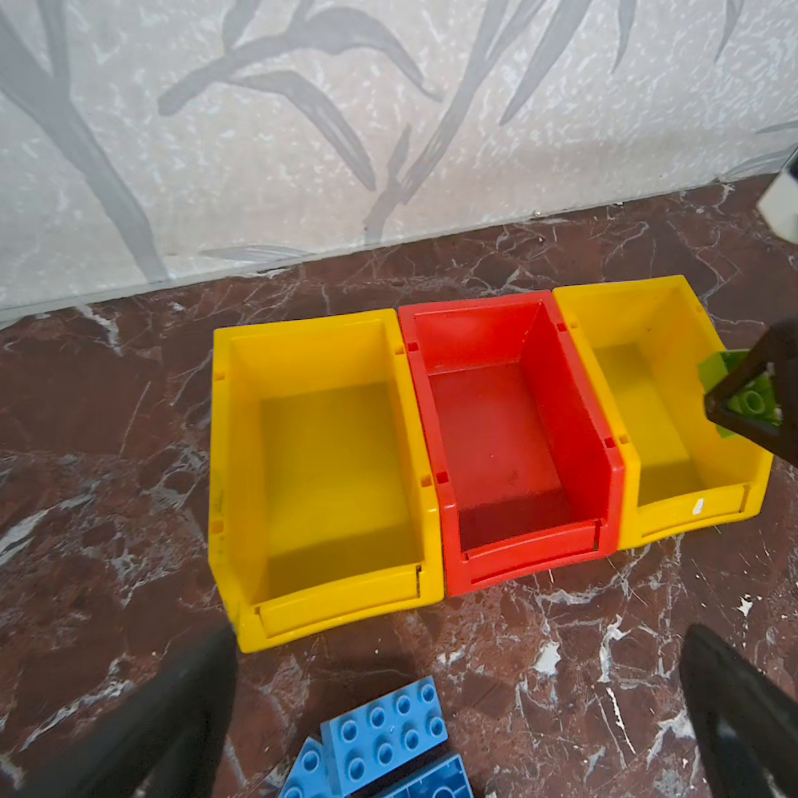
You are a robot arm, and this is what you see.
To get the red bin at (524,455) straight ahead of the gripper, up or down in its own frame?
You'd move down.

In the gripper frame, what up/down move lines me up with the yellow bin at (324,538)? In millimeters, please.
It's 135 millimeters down in the gripper's frame.

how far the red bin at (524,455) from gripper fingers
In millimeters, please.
roughly 271 millimeters

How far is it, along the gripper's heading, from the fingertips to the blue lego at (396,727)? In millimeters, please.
The blue lego at (396,727) is 84 millimeters ahead.

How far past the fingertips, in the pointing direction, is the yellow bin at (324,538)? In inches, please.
7.0 inches or so.

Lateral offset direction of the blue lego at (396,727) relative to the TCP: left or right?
Left for the blue lego at (396,727).

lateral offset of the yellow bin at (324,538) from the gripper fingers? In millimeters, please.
About 90 millimeters to the left.

